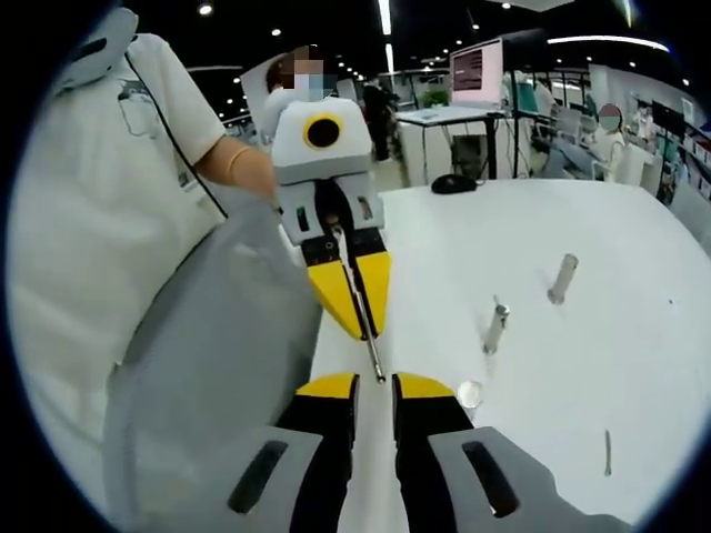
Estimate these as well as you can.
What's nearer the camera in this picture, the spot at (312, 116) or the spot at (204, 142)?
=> The spot at (312, 116).
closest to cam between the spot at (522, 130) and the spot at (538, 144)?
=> The spot at (522, 130).
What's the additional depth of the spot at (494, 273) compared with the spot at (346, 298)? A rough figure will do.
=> 161 millimeters.
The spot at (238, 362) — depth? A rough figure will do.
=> 227 millimeters.
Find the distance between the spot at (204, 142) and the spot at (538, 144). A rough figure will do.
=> 3203 millimeters.
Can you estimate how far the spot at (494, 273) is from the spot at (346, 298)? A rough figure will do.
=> 245 millimeters.
